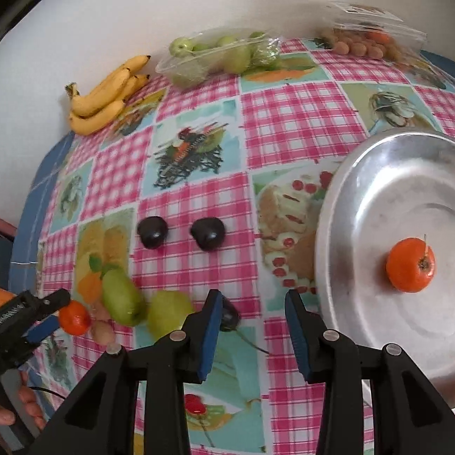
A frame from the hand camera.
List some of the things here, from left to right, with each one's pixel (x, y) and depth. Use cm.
- yellow banana: [83, 126]; 28.3 cm
- green fruit: [125, 303]; 14.1 cm
- yellow banana: [135, 83]; 28.2 cm
- green fruit: [168, 310]; 13.2 cm
- green fruit: [237, 60]; 21.2 cm

